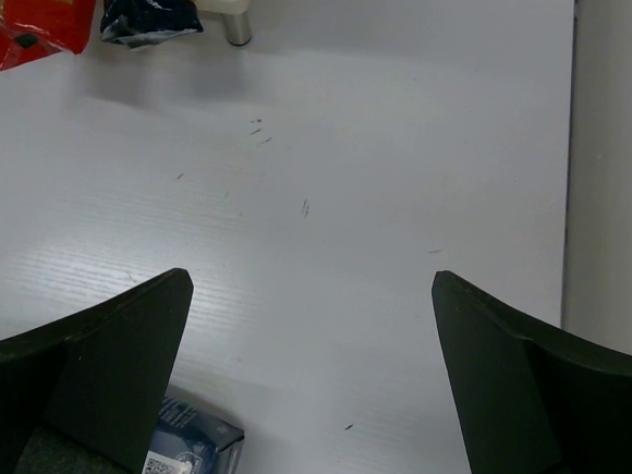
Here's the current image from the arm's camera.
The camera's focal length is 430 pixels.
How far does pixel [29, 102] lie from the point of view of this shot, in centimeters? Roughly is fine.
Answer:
Approximately 40 cm.
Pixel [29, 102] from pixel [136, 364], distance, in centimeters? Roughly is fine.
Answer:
Approximately 40 cm.
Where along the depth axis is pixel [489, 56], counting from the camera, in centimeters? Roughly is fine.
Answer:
Approximately 42 cm.
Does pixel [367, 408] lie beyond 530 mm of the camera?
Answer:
No.
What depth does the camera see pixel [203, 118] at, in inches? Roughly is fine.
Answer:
Approximately 16 in.
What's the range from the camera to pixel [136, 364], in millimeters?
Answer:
Approximately 111 mm.
